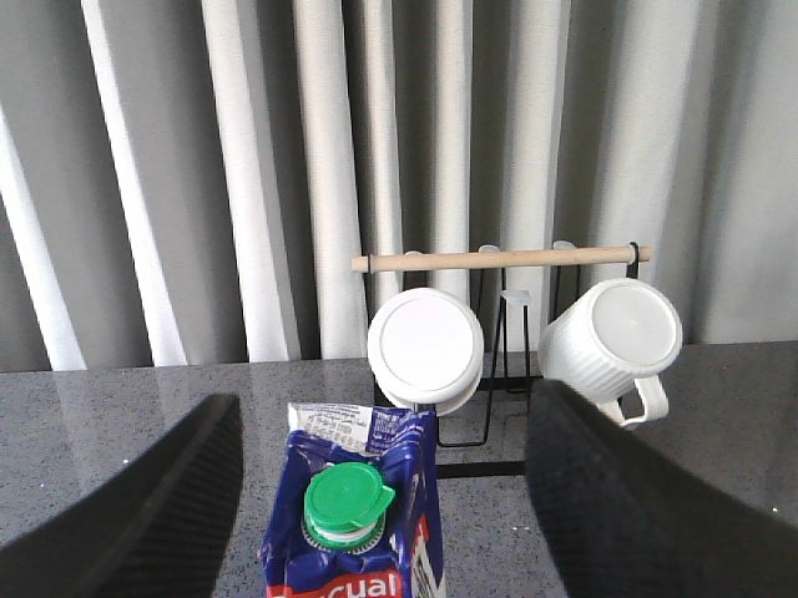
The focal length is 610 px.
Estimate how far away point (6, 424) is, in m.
0.601
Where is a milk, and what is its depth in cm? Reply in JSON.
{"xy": [354, 511], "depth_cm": 22.1}
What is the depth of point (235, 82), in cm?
55.5
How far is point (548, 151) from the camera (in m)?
0.597
